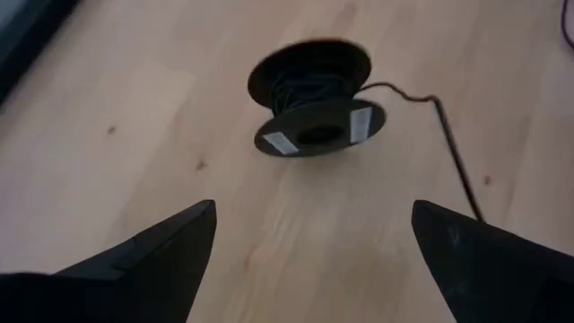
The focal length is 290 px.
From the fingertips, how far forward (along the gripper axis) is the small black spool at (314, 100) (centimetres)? Roughly 4.0 centimetres.
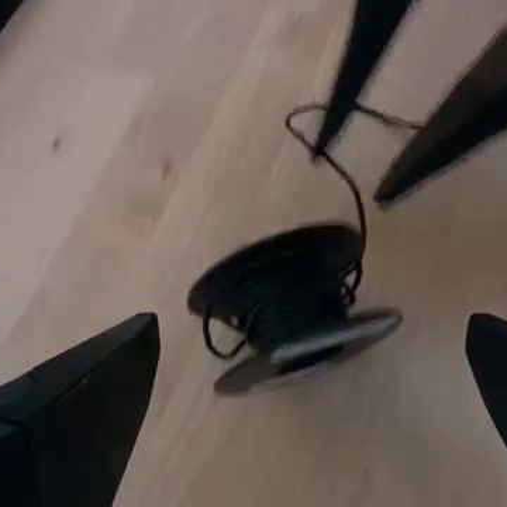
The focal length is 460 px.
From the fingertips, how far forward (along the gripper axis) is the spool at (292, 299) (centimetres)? Roughly 4.4 centimetres.
